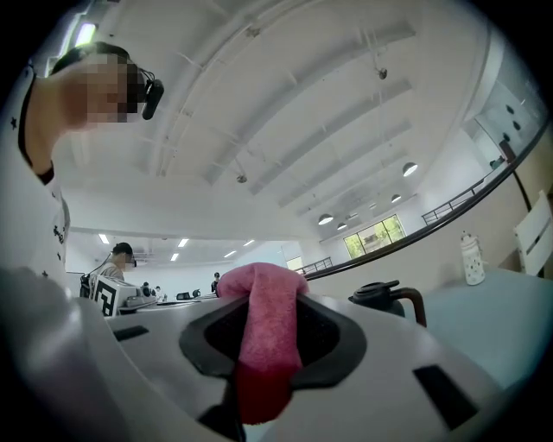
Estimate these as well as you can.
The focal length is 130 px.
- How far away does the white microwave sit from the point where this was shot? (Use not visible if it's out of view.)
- not visible
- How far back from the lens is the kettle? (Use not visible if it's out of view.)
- 0.21 metres from the camera.
